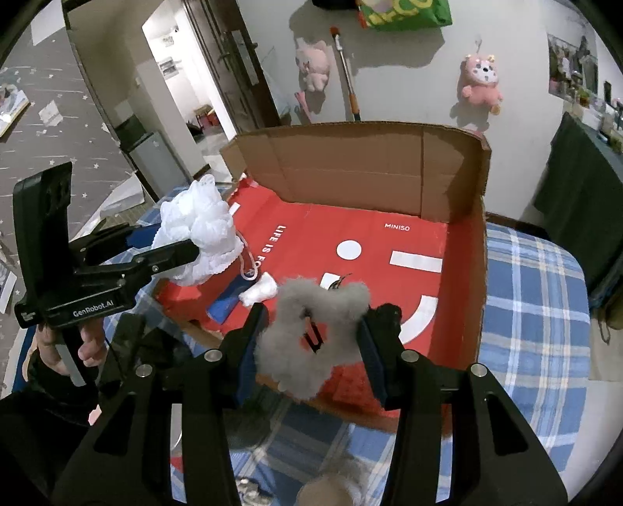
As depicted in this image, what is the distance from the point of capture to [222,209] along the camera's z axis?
17.8 centimetres

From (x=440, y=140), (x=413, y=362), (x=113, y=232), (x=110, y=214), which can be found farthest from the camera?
(x=110, y=214)

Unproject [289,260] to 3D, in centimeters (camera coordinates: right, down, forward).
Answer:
(-2.6, 1.7, 32.5)

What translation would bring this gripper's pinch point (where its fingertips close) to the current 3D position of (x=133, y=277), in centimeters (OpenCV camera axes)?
(-12.1, -1.7, 0.1)

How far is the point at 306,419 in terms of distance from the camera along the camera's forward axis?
7.46 inches

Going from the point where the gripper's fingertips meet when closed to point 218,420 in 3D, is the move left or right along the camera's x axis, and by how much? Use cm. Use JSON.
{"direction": "left", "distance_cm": 2.5}

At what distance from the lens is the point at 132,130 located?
6.501 ft

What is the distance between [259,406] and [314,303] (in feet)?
0.603

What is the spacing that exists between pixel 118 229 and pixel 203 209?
4.55 inches

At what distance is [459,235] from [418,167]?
4.00 inches

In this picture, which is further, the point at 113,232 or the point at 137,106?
the point at 137,106

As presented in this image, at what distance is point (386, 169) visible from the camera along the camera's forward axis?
0.923 feet

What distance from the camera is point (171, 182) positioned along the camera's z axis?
92.94 inches

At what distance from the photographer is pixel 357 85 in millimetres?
951

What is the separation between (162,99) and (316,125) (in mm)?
2623

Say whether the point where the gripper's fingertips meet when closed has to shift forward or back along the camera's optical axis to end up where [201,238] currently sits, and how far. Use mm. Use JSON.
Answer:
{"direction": "forward", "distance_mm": 40}

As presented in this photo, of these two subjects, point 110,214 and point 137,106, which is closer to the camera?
point 110,214

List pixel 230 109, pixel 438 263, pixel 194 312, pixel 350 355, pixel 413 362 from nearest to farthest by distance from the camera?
1. pixel 413 362
2. pixel 350 355
3. pixel 438 263
4. pixel 194 312
5. pixel 230 109

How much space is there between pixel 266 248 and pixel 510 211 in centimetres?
131.3

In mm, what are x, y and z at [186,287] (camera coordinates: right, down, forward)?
(-178, 57, 312)

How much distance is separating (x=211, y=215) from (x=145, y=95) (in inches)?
107.08

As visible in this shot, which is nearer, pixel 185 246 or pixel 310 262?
pixel 185 246

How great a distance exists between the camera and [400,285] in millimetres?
260

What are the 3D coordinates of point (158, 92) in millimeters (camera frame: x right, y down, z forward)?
(-1585, -1640, 1745)

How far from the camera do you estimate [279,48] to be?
940 mm

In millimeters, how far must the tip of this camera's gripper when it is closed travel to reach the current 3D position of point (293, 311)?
30

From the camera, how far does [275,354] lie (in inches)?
3.88
